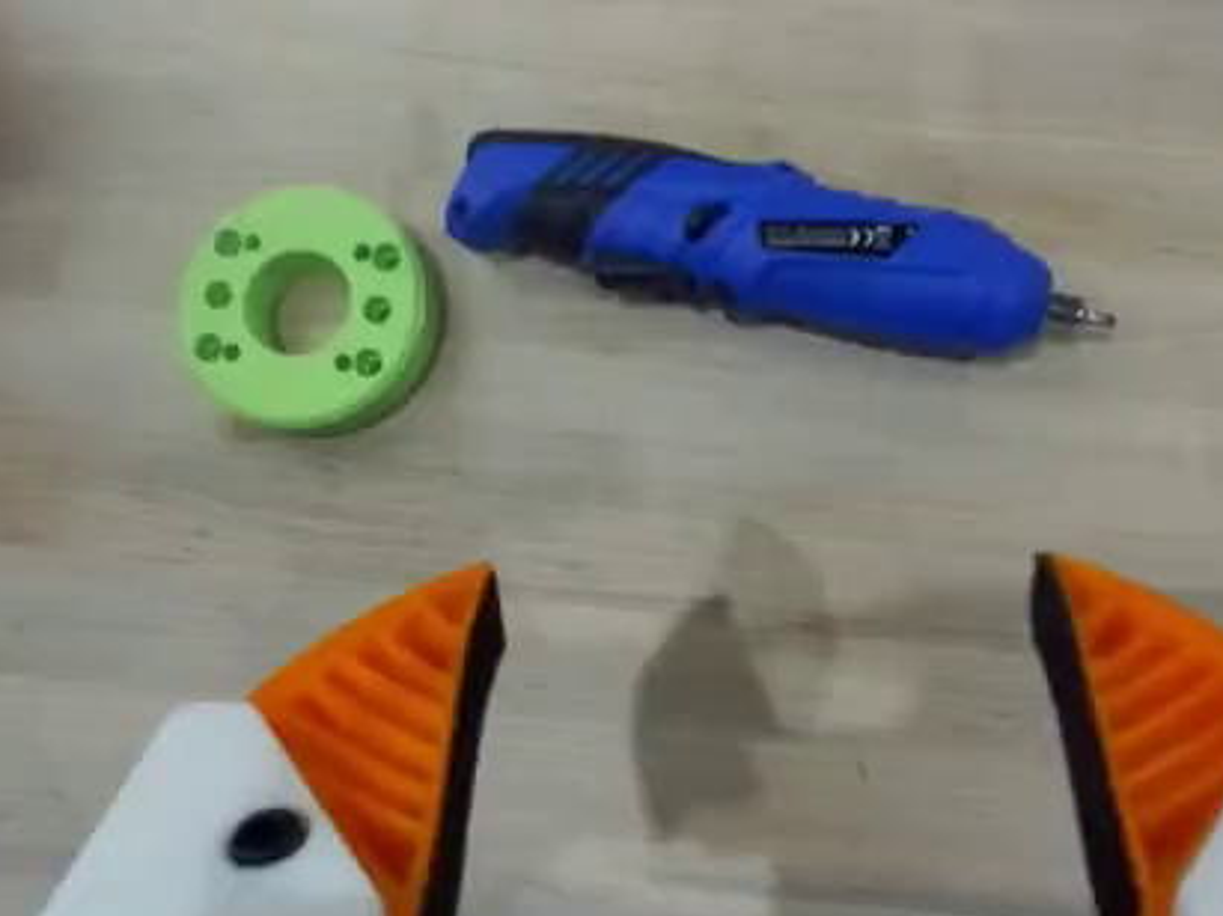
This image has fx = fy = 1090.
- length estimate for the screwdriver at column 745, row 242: 22.1 cm
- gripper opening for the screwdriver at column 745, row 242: 5.0 cm
